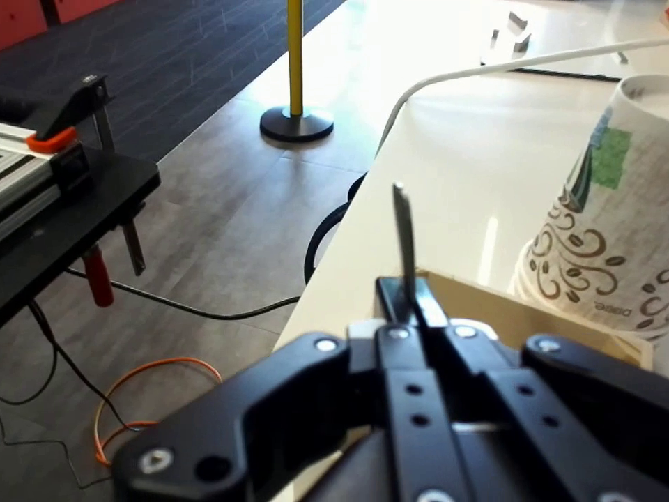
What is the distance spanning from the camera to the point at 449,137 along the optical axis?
0.55 m

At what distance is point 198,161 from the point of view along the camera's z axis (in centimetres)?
206.4

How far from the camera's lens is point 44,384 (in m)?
1.25

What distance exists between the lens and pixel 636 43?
58.5 cm

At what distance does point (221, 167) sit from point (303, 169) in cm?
32.8

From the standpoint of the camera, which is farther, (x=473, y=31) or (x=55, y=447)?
(x=55, y=447)

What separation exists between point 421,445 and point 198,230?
1.72 metres

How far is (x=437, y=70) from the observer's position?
0.69m

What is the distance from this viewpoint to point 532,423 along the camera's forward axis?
90 mm

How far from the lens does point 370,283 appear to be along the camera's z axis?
1.214ft

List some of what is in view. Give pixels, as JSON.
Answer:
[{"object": "cake slicer", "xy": [405, 230]}]

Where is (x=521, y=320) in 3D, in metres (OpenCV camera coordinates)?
(0.099, 0.037, 0.277)

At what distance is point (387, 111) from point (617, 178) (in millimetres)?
2313

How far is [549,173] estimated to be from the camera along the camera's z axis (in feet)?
1.62

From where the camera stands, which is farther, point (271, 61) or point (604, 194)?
point (271, 61)

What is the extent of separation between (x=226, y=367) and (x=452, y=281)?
3.696 ft

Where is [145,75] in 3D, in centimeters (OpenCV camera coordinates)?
(-101.1, -94.1, 269.5)
